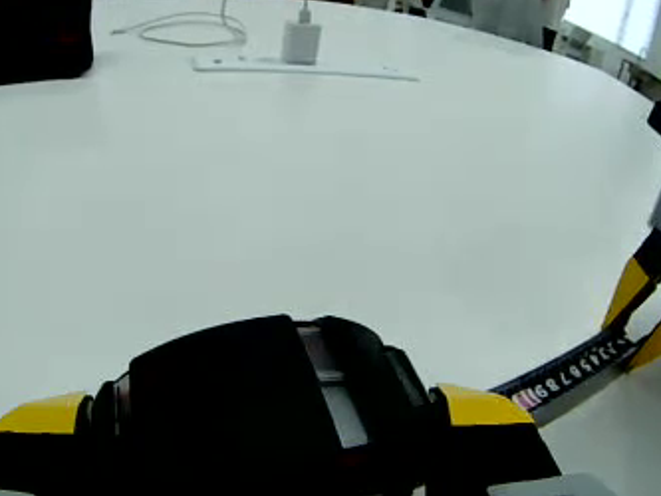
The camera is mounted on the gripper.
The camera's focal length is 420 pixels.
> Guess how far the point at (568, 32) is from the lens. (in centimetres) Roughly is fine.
Somewhere near 464 centimetres.
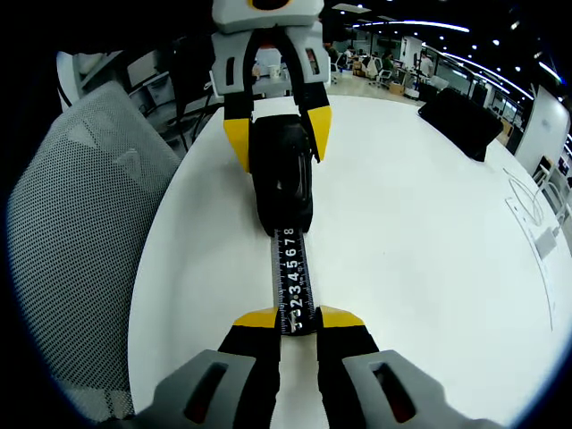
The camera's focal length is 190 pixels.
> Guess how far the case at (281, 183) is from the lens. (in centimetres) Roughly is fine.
Somewhere near 13 centimetres.
